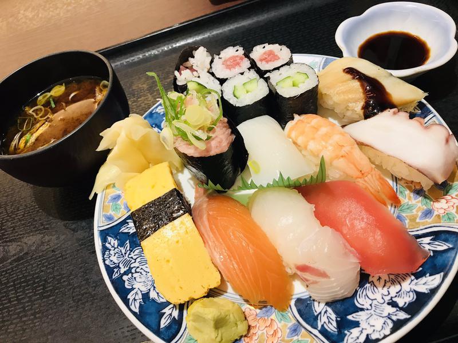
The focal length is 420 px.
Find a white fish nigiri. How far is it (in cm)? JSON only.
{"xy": [307, 243], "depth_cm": 20.4}
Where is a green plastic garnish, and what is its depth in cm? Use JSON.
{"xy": [275, 182], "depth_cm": 23.4}
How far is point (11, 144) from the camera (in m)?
0.262
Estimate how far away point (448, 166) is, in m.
0.215
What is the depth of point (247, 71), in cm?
27.9
